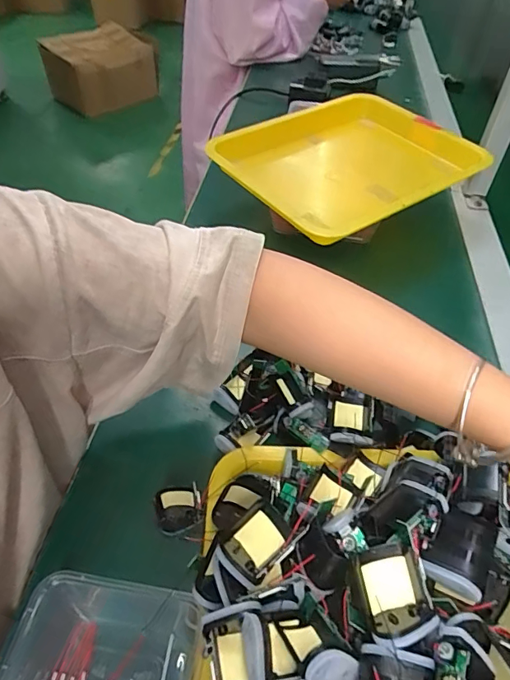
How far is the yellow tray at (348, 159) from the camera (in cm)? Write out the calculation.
Edge pixels: (206, 147), (492, 161)
Actual span ≈ 39.4 cm
Apparent span = √((492 − 206)² + (161 − 147)²) = 286 px
Focal length ≈ 460 px
Depth = focal length × actual span / apparent span = 460 × 39.4 / 286 = 63.4 cm
